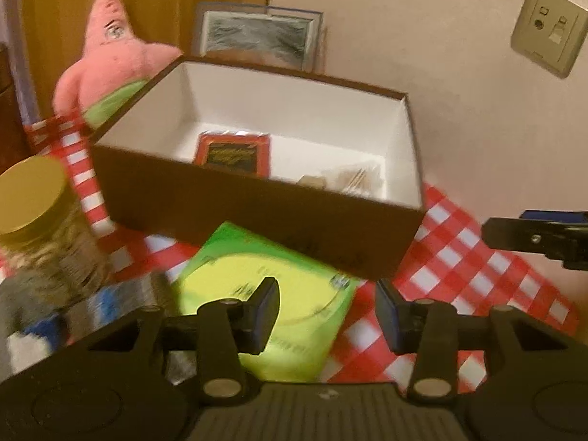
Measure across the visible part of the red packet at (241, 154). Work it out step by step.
Actual size ≈ 10.9 cm
Edges: (196, 151), (269, 156)
Size in the image = √((269 - 196)² + (156 - 151)²) = 73 px
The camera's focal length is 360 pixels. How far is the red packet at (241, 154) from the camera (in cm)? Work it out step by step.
Distance from the camera = focal length · actual size / size in the image = 360 · 10.9 / 73 = 53.8 cm
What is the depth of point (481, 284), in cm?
40.9
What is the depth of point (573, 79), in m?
0.330
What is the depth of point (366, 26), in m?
0.538
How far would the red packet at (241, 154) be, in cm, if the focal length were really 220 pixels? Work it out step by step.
Distance from the camera = focal length · actual size / size in the image = 220 · 10.9 / 73 = 32.8 cm
